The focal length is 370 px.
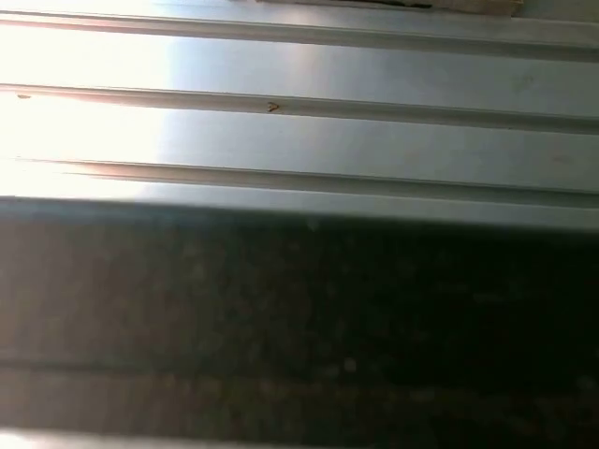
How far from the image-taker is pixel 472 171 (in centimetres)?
19.4

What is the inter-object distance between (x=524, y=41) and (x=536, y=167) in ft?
0.224

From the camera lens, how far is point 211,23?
19.7 cm

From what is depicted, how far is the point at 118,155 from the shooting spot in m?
0.195

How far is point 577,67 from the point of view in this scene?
19.6 cm

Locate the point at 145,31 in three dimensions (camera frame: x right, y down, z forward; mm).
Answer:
(-82, -106, 198)

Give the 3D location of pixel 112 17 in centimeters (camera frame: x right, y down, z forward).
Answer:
(-9.9, -11.3, 19.7)

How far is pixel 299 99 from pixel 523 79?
0.120m

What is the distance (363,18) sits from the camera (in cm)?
19.7

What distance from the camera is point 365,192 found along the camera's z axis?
19.5cm

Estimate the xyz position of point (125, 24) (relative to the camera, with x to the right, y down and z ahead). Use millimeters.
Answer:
(-92, -110, 198)

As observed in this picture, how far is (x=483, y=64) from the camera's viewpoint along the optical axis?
196 mm

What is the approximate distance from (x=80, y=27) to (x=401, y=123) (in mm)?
179

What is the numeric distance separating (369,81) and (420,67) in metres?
0.029

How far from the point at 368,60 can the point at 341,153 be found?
5.2 cm

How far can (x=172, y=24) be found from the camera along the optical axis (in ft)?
0.647

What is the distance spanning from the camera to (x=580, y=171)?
7.63 inches

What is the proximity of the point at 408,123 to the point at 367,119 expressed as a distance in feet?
0.071
